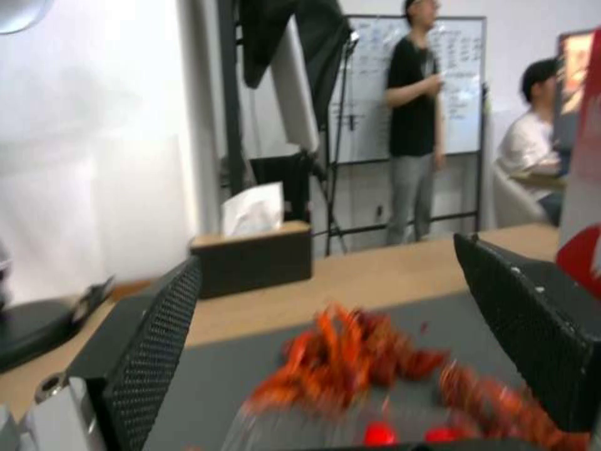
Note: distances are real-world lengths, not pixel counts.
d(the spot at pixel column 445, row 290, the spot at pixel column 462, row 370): 262 millimetres
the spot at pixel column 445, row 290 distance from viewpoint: 551 millimetres
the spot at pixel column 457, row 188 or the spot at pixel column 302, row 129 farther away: the spot at pixel column 457, row 188
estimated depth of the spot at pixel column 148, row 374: 83 millimetres
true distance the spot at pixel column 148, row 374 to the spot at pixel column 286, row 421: 238 millimetres
